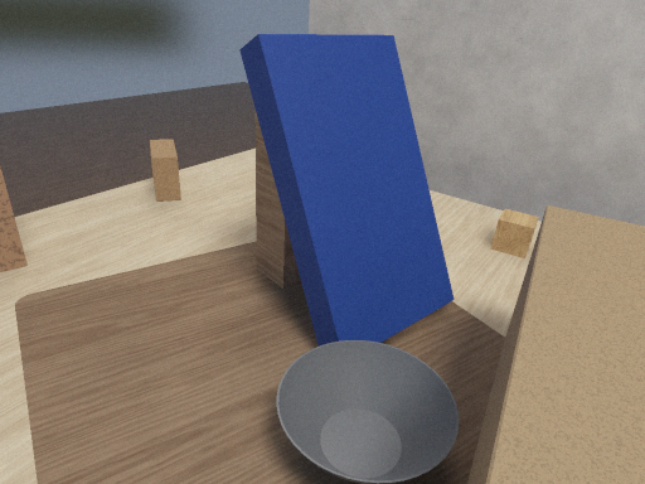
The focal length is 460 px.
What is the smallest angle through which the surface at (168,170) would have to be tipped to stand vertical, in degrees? 0
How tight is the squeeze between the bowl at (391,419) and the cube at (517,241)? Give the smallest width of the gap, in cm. 24
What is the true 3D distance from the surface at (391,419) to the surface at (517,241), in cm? 26
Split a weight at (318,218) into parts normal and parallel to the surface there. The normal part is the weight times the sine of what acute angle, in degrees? 28
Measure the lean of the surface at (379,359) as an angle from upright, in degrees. 34
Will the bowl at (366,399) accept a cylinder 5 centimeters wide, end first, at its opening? Yes
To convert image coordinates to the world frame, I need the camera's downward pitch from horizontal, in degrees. 28
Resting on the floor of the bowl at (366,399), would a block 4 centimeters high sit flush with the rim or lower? No
